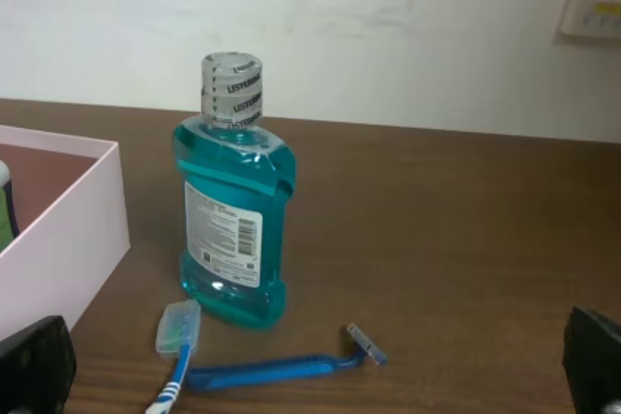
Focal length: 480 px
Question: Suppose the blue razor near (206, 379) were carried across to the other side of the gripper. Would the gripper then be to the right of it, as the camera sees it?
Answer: No

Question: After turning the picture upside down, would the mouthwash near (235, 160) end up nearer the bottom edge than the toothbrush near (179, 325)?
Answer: Yes

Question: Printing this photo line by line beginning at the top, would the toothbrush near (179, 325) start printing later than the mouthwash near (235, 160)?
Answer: Yes

